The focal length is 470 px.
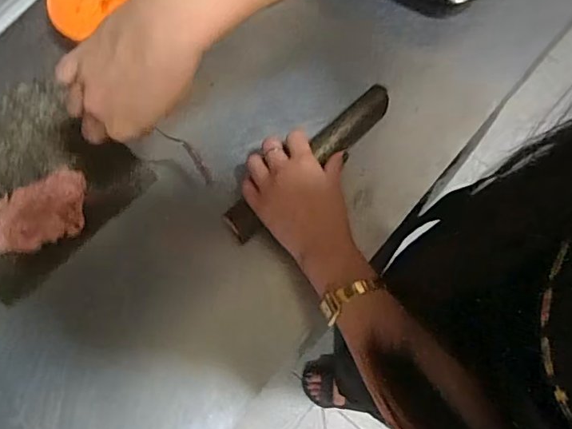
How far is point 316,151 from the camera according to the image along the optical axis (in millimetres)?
482

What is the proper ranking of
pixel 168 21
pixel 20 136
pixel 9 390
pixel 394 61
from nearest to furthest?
pixel 168 21
pixel 9 390
pixel 20 136
pixel 394 61

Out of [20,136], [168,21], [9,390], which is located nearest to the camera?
[168,21]

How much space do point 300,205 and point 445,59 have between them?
25.3 cm

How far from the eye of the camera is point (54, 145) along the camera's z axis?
0.490 m

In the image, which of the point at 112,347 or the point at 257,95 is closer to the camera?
the point at 112,347

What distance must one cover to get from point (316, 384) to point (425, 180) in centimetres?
76.6

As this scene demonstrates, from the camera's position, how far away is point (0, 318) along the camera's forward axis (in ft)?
1.394

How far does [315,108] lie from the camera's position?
0.530 metres

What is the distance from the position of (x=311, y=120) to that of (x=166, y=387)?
0.313 metres

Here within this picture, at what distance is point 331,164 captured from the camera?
48.9 cm

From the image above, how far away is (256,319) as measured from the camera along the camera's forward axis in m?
0.477

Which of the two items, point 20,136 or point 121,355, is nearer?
point 121,355

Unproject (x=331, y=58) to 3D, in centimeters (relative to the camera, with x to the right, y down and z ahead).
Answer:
(4.5, -16.5, 54.5)

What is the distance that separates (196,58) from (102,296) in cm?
26.9

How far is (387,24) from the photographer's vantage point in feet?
1.857

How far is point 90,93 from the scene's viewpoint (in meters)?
0.307

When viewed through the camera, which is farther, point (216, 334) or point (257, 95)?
point (257, 95)

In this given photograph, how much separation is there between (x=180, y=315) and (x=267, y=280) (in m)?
0.097

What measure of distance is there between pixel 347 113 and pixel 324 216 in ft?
0.409

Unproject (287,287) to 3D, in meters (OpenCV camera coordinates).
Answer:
(0.000, 0.076, 0.492)

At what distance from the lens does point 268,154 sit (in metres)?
0.453

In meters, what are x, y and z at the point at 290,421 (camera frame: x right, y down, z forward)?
(0.011, 0.516, 1.144)
